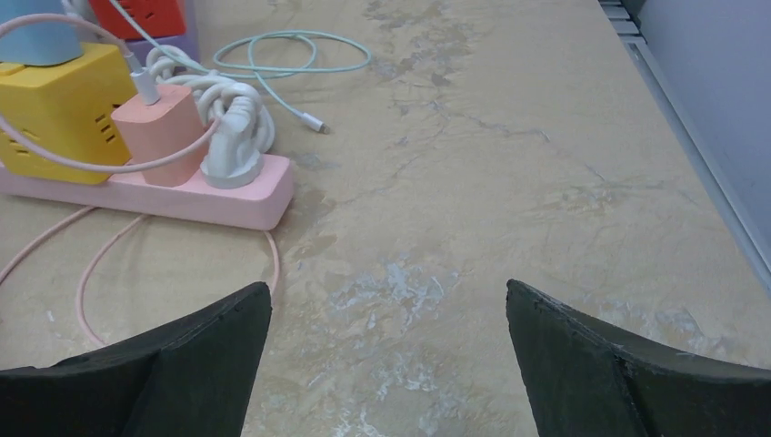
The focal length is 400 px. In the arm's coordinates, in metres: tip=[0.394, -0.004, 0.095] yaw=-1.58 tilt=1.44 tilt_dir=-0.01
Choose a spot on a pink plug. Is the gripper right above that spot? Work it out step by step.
Pink plug: at (159, 127)
Where the gripper would land: (392, 358)
Gap right in the image ≈ -0.119 m
Gap up in the image ≈ 0.094 m
Image right, in the arm's axes = (cos(yaw), sin(yaw)) = (cos(-1.58), sin(-1.58)) = (-0.009, -1.000)
Image up, in the arm's axes = (-sin(yaw), cos(yaw)) = (1.000, -0.009)
Move = gap right × image right + gap up × image up = -0.119 × (-0.009, -1.000) + 0.094 × (1.000, -0.009) = (0.095, 0.118) m
Target = tip + move = (0.394, -0.004) + (0.095, 0.118) = (0.489, 0.114) m
Distance to move = √(0.095² + 0.118²) = 0.151 m
Lined up (within 0.02 m)? 0.151 ≥ 0.02, so no
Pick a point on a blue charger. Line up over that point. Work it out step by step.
Blue charger: at (41, 45)
Where the gripper would land: (392, 358)
Gap right in the image ≈ -0.173 m
Gap up in the image ≈ 0.122 m
Image right, in the arm's axes = (cos(yaw), sin(yaw)) = (cos(-1.58), sin(-1.58)) = (-0.009, -1.000)
Image up, in the arm's axes = (-sin(yaw), cos(yaw)) = (1.000, -0.009)
Move = gap right × image right + gap up × image up = -0.173 × (-0.009, -1.000) + 0.122 × (1.000, -0.009) = (0.124, 0.172) m
Target = tip + move = (0.394, -0.004) + (0.124, 0.172) = (0.518, 0.168) m
Distance to move = √(0.124² + 0.172²) = 0.212 m
Lined up already (within 0.02 m)? 0.212 ≥ 0.02, so no
